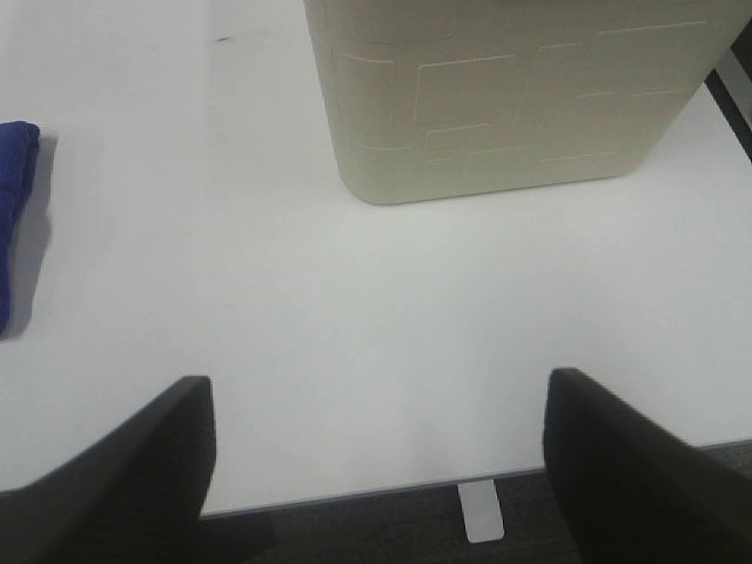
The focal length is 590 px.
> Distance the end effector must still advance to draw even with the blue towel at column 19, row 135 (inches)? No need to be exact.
Roughly 12 in.
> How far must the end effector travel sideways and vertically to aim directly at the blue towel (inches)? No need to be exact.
9 in left, then 0 in up.
